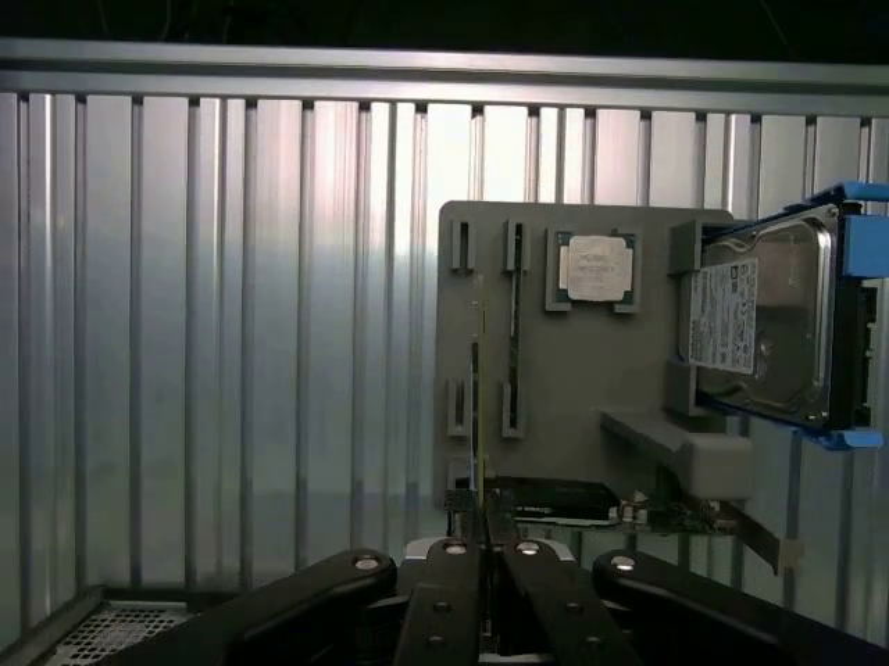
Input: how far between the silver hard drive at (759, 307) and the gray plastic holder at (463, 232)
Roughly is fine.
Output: ~7 in
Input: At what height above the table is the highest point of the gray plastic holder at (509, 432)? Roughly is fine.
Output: ~1 in
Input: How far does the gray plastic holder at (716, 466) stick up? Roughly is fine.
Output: ~6 in
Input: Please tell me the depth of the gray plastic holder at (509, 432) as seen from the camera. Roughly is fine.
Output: ~14 in
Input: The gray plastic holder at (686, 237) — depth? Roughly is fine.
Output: ~14 in
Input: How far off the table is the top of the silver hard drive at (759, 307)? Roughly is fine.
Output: ~6 in
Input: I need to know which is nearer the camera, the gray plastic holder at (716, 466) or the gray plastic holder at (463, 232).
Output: the gray plastic holder at (716, 466)
